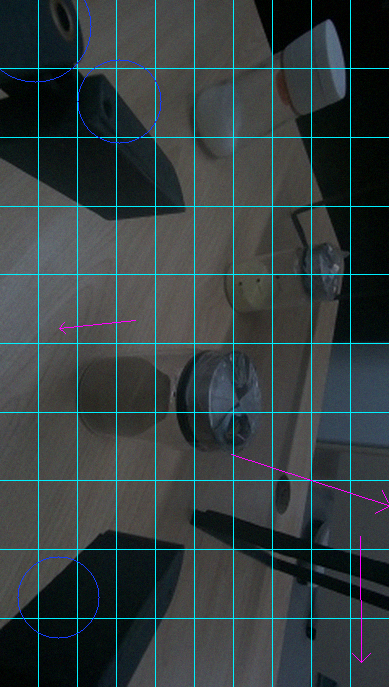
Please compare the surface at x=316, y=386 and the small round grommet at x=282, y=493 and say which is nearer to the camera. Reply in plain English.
Comparing the surface at x=316, y=386 and the small round grommet at x=282, y=493, the smaller distance from the camera belongs to the small round grommet at x=282, y=493.
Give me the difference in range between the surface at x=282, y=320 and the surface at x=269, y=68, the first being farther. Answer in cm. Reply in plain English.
In this image, the surface at x=282, y=320 is behind the surface at x=269, y=68 by roughly 23 cm.
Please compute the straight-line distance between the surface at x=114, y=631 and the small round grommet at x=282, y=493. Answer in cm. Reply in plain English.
Measured point to point, the surface at x=114, y=631 and the small round grommet at x=282, y=493 are 51 cm apart.
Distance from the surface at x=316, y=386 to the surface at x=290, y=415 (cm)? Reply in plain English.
The estimated distance from the surface at x=316, y=386 to the surface at x=290, y=415 is 14 cm.
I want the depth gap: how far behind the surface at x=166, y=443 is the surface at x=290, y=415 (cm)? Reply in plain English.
The front-to-back separation from the surface at x=166, y=443 back to the surface at x=290, y=415 is 34 cm.
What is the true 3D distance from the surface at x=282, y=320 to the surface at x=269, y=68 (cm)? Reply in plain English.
Going straight from the surface at x=282, y=320 to the surface at x=269, y=68 covers 33 cm.
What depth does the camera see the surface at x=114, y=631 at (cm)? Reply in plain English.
The distance from the camera to the surface at x=114, y=631 is 6 cm.
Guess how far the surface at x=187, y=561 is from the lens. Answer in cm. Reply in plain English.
Relative to the camera, the surface at x=187, y=561 sits at a depth of 34 cm.
